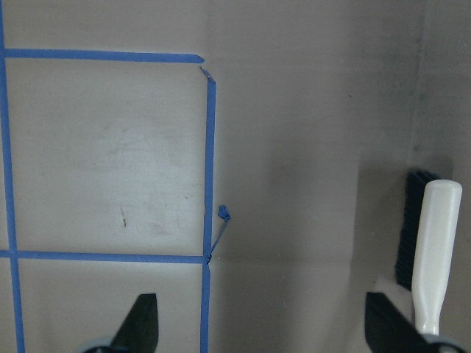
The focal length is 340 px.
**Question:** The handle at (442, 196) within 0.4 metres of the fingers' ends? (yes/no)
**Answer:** yes

